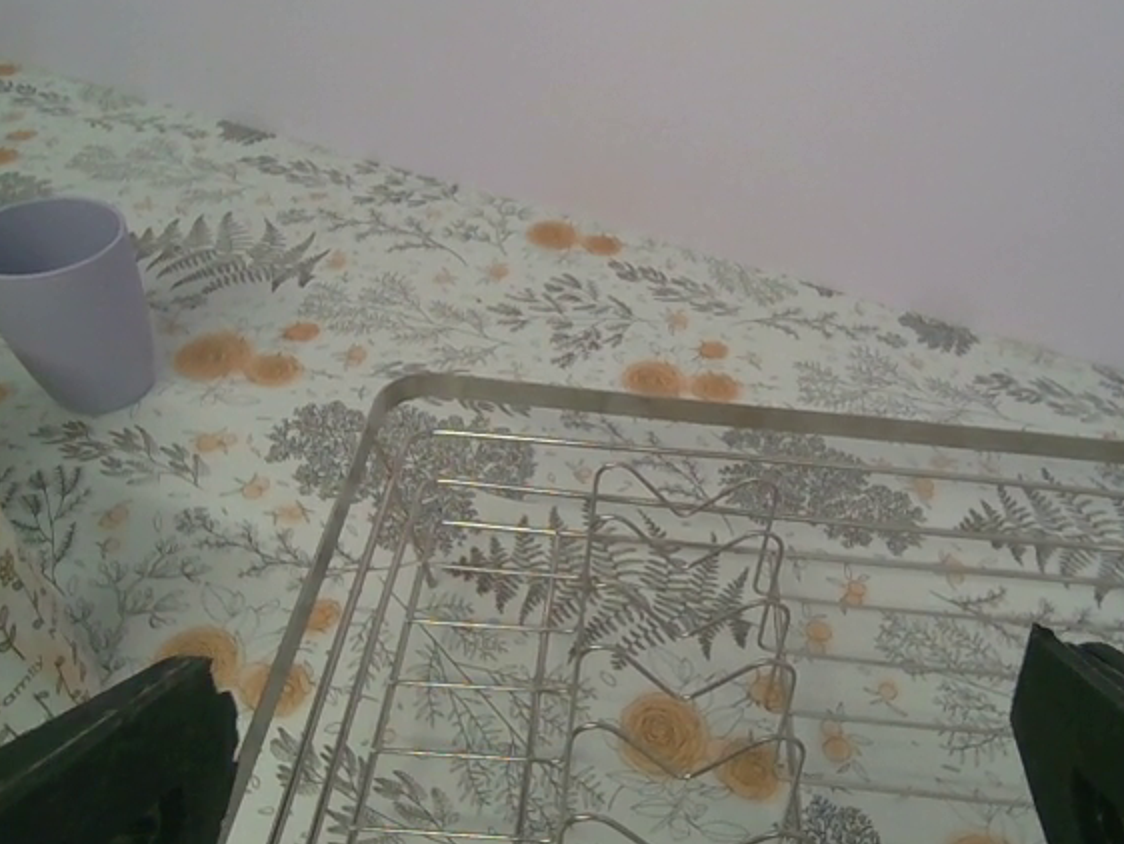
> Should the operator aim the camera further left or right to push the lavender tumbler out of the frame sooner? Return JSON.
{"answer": "right"}
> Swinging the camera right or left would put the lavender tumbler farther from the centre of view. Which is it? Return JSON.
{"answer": "right"}
